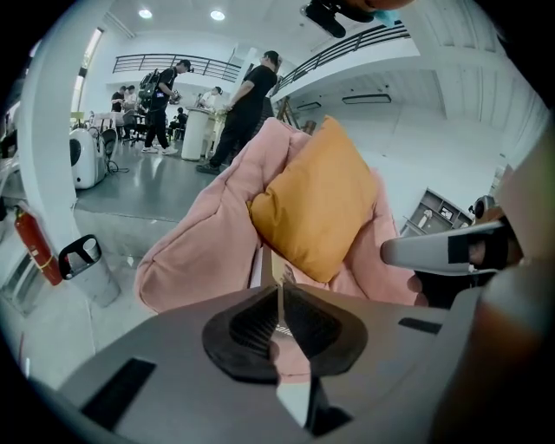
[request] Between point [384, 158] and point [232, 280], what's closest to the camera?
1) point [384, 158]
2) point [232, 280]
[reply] 2
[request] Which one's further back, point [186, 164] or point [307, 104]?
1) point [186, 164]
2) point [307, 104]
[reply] 2
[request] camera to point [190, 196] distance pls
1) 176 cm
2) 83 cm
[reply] 2
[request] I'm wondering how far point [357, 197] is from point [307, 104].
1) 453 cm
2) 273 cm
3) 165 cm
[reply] 1
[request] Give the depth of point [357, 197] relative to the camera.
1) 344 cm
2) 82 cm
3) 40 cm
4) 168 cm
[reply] 3
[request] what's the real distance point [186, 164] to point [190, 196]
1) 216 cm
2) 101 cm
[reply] 2
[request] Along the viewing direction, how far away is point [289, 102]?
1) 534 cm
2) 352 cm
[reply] 2
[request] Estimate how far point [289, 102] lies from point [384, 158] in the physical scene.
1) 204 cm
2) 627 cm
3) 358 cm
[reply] 3
